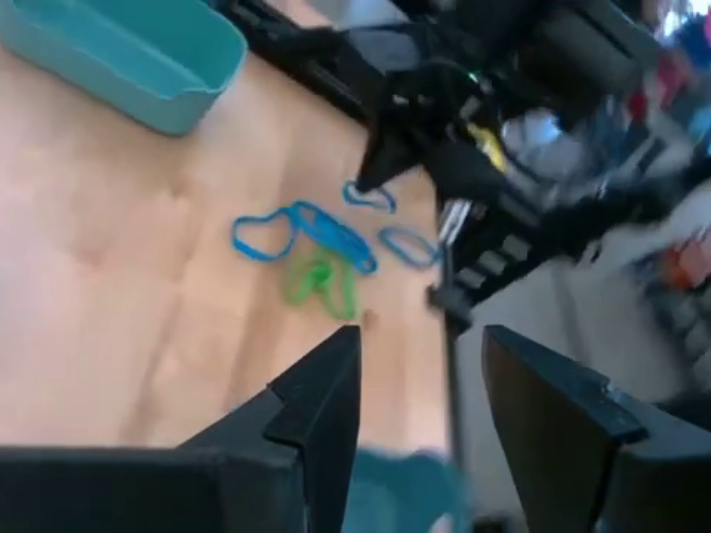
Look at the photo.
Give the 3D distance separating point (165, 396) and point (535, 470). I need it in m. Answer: About 0.241 m
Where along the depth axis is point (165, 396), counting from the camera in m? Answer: About 0.273 m
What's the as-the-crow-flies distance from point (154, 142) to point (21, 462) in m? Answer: About 0.364 m
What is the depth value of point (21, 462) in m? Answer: About 0.036 m
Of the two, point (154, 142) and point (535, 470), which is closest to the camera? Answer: Point (535, 470)
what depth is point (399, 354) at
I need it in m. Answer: About 0.398 m
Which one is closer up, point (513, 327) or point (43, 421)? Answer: Point (43, 421)
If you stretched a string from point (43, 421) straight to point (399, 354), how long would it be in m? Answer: About 0.248 m
